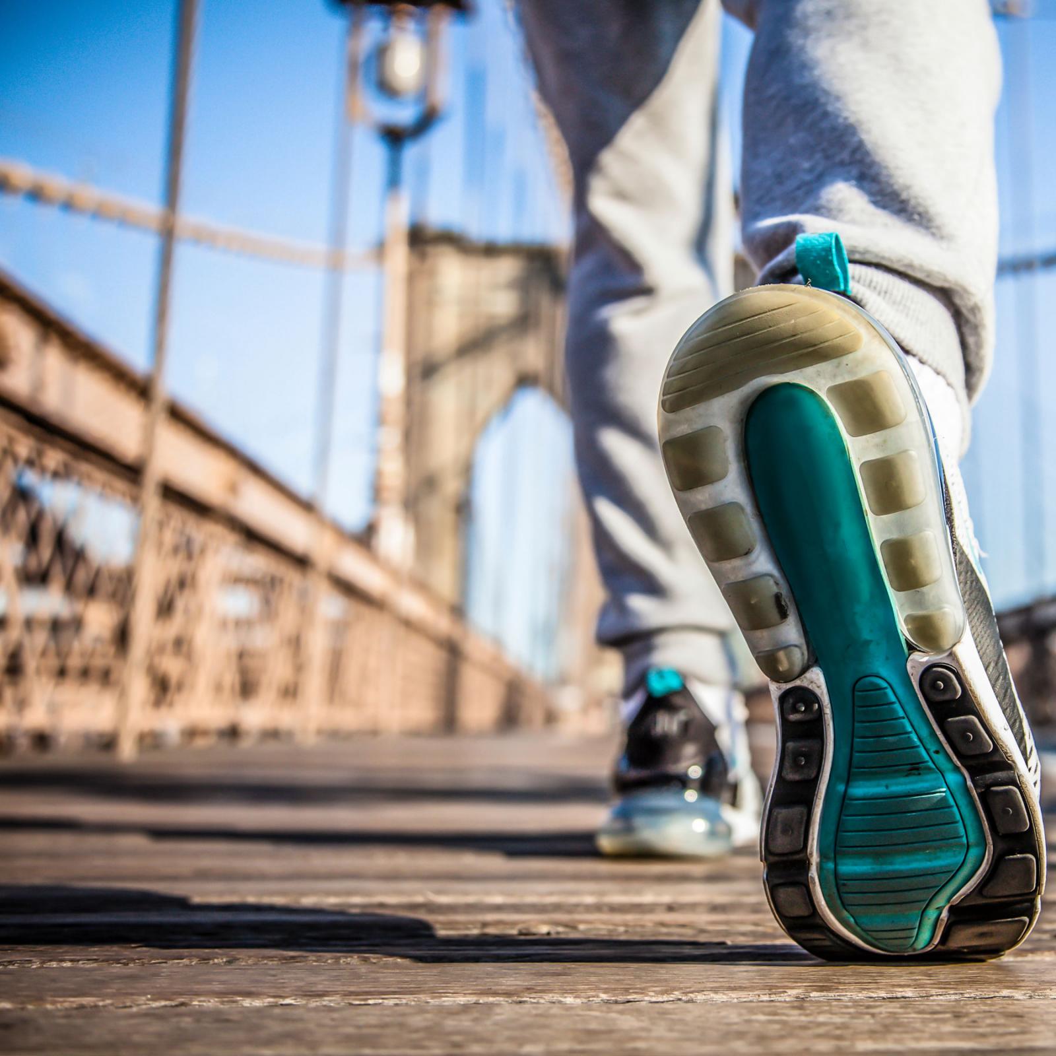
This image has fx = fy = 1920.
Measured across, the worn shoe outsole at (855,633) comes to 3.6 inches.
Measured across, the black sneaker at (681,776) comes to 4.3 inches.
Weighing the black sneaker at (681,776) against the worn shoe outsole at (855,633) for camera distance, the nearer is the worn shoe outsole.
The span of the teal rubber outsole at (867,684) along its longest direction is 9.0 inches.
